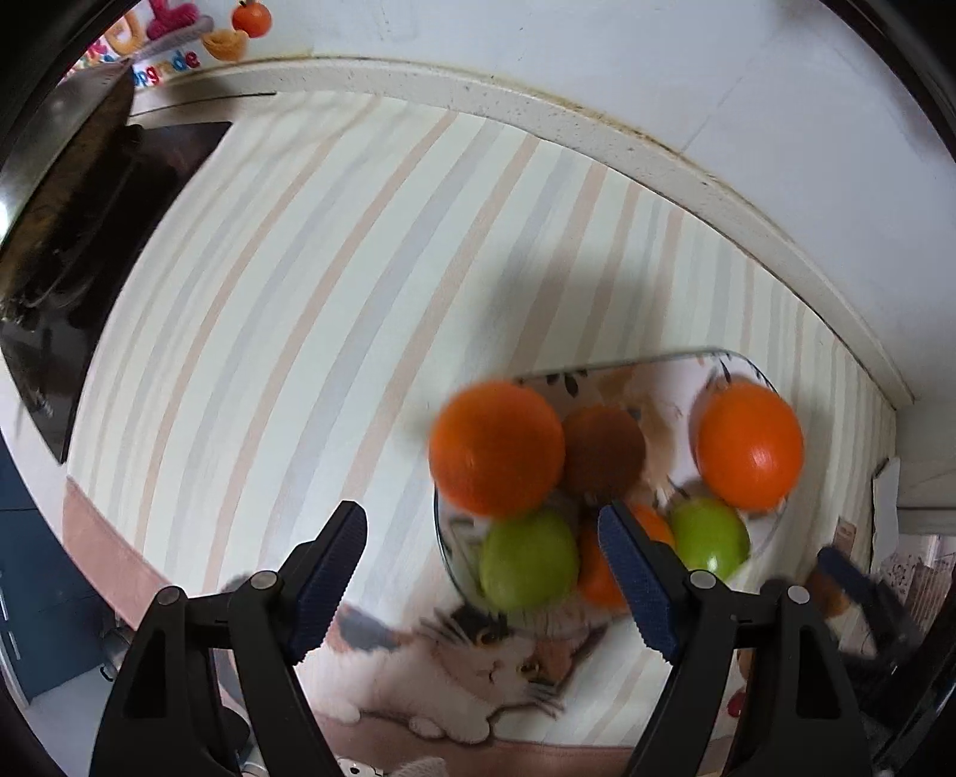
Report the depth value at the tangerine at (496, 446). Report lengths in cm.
15 cm or so.
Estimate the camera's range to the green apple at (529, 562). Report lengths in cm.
The camera is 16 cm from the green apple at (529, 562).
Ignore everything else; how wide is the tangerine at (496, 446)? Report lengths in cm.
Just about 6 cm.
